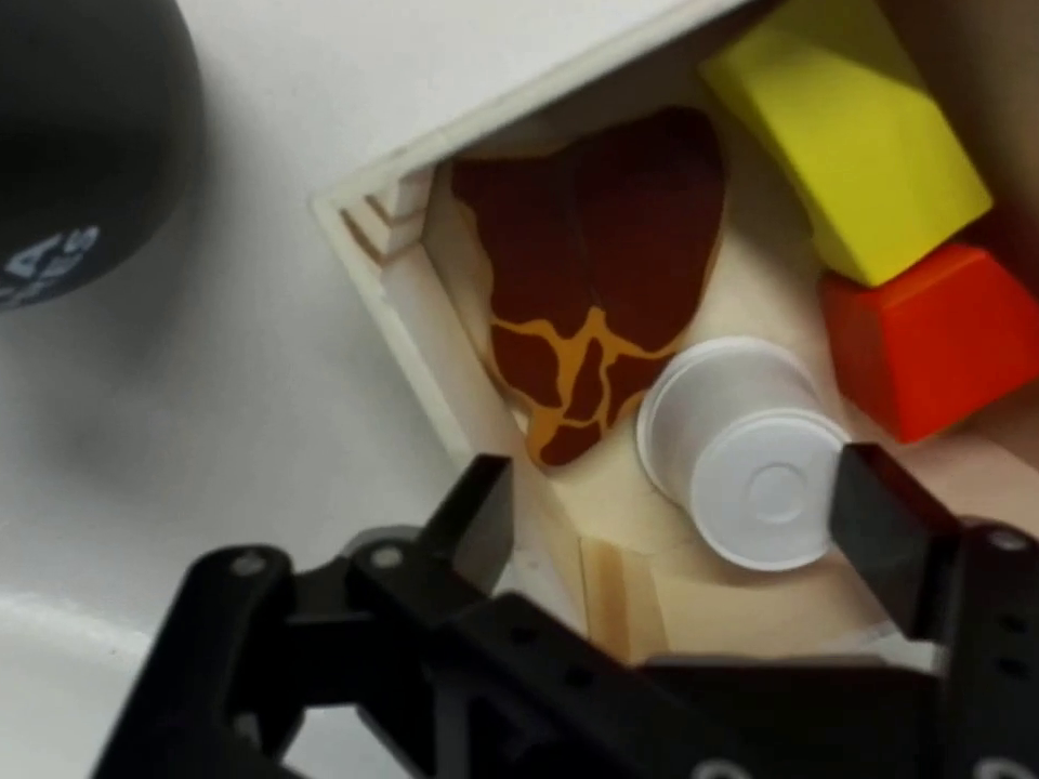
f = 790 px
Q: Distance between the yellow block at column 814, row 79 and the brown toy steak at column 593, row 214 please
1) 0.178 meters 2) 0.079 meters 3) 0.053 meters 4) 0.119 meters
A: 3) 0.053 meters
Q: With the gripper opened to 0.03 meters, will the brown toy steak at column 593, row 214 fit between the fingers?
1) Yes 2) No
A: 2) No
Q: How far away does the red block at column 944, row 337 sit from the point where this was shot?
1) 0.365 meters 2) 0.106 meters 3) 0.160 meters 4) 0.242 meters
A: 3) 0.160 meters
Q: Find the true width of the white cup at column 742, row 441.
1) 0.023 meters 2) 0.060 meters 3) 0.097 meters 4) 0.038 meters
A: 4) 0.038 meters
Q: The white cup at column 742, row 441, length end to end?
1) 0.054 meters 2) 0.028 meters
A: 1) 0.054 meters
